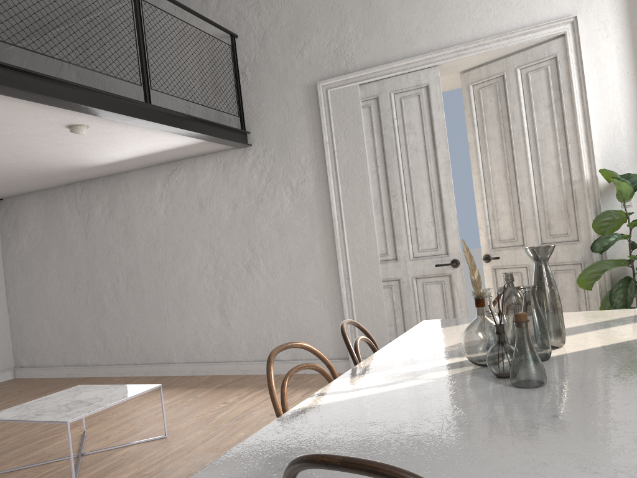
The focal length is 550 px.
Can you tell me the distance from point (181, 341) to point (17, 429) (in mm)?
1951

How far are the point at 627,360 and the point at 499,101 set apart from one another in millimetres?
3823

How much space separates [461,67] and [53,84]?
356cm

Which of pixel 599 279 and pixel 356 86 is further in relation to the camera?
pixel 356 86

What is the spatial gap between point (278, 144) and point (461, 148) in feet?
135

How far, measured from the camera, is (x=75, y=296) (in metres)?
7.07

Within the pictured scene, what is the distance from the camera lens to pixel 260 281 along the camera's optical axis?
5.93 metres

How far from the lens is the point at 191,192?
626 cm

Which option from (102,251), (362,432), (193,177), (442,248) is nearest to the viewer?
(362,432)

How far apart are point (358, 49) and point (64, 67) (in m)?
3.98

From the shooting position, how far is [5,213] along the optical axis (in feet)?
24.8

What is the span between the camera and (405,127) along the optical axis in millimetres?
5239

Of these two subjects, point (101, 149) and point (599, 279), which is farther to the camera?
point (101, 149)

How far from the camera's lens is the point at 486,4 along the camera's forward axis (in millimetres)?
4867

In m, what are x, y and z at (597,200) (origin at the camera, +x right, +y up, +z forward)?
(2.29, 0.36, 4.53)

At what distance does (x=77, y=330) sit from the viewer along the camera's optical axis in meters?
7.08

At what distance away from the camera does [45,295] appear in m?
7.30

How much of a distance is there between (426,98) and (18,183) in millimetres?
4853

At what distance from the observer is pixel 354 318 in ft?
18.0

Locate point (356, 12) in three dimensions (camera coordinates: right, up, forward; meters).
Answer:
(0.37, 2.25, 5.37)

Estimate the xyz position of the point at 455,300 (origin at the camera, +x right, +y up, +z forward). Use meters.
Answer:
(1.27, -0.52, 5.09)

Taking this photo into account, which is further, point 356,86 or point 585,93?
point 356,86

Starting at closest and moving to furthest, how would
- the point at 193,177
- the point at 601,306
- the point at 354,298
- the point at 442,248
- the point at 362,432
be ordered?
the point at 362,432, the point at 601,306, the point at 442,248, the point at 354,298, the point at 193,177
